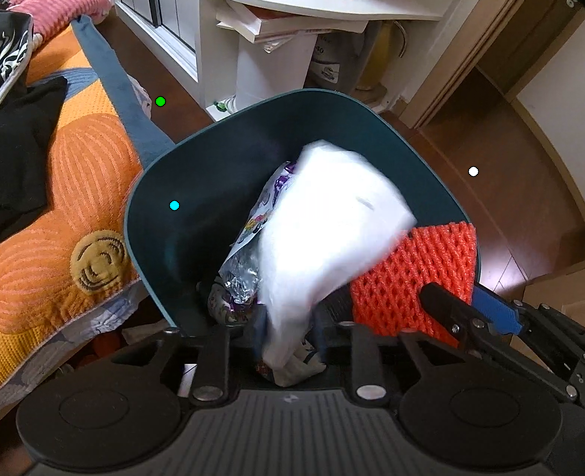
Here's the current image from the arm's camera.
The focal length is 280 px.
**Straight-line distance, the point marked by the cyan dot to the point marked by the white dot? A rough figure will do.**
Approximately 102 cm.

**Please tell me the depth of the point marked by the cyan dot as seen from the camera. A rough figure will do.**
Approximately 21 cm.

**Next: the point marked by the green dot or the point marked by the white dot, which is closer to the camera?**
The point marked by the green dot.

